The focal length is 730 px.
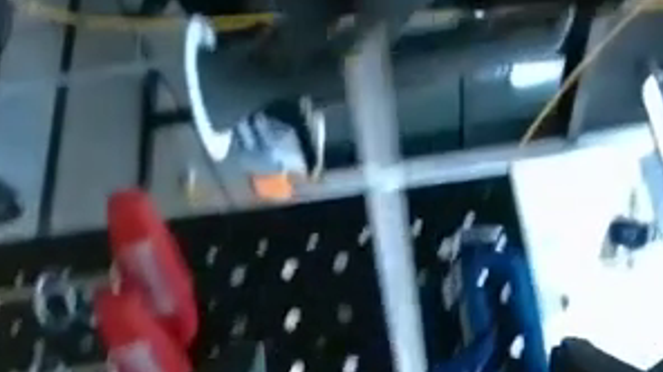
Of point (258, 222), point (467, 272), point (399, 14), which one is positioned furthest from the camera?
point (258, 222)

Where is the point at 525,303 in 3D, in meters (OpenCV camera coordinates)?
(0.080, 0.049, 0.293)

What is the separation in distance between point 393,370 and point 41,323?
0.554 feet

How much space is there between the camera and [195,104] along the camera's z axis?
2.01m

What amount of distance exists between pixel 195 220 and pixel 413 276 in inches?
4.56

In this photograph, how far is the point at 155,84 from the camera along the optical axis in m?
3.51

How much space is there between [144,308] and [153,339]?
14 millimetres

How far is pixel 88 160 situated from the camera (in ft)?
9.02

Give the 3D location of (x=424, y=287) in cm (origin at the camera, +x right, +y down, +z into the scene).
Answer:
(4.3, 4.7, 32.6)

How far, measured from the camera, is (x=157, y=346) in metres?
0.28

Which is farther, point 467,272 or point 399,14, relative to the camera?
point 467,272

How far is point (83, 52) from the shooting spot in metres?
2.82

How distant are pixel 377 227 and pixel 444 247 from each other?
0.04 meters

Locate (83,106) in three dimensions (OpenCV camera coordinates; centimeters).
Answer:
(-94.2, -29.9, 279.4)

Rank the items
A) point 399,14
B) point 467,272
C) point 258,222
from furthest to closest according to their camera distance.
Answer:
1. point 258,222
2. point 467,272
3. point 399,14

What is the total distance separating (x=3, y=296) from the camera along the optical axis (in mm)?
354

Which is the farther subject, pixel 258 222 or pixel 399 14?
pixel 258 222

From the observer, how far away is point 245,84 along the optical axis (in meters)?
2.03

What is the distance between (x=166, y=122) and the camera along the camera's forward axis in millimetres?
3642

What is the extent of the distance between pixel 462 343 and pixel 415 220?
0.07 metres

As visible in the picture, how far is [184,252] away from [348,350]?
3.83 inches

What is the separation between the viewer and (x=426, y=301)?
32.3cm

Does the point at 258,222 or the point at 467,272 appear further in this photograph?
the point at 258,222
